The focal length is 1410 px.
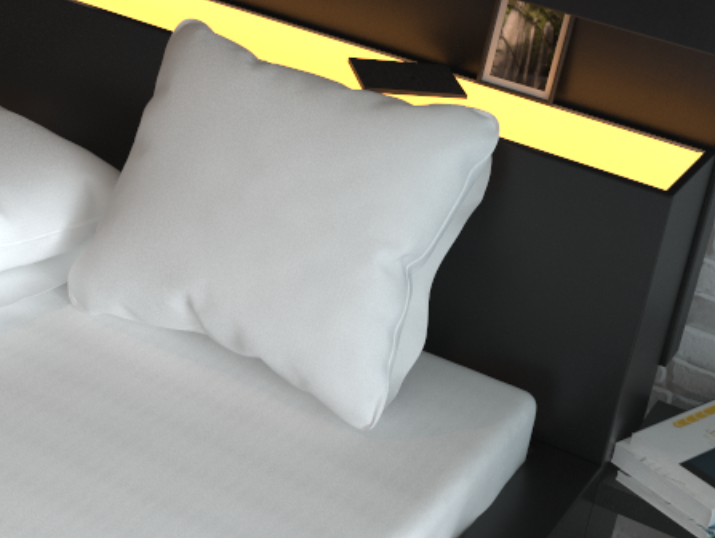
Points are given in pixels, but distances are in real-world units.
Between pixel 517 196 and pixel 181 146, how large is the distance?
47 centimetres

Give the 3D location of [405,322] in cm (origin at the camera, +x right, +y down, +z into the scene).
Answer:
(7, 7, 196)

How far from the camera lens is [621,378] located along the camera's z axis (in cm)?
200

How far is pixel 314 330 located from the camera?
1.84m

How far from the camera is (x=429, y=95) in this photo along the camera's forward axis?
208 cm

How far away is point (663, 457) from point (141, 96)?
0.98 metres

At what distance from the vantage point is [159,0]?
2.31 meters

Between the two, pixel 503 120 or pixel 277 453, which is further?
pixel 503 120

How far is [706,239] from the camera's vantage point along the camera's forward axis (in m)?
2.15

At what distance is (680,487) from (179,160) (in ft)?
2.77

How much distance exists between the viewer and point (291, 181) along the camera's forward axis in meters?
1.88

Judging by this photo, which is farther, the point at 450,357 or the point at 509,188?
the point at 450,357

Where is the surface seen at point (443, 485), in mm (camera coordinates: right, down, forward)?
(110, 275, 1793)

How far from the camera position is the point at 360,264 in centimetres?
184

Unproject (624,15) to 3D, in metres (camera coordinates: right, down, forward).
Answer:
(0.37, -0.35, 1.93)

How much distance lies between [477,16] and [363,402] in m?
0.66

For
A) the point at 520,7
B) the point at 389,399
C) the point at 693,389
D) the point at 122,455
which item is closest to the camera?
the point at 122,455

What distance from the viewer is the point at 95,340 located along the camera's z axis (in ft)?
6.52

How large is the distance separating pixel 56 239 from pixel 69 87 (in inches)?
14.1

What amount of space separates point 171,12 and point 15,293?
542 millimetres

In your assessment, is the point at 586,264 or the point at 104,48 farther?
the point at 104,48

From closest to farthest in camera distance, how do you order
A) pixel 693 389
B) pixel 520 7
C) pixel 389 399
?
pixel 389 399
pixel 520 7
pixel 693 389

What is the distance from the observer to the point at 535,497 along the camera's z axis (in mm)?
1975
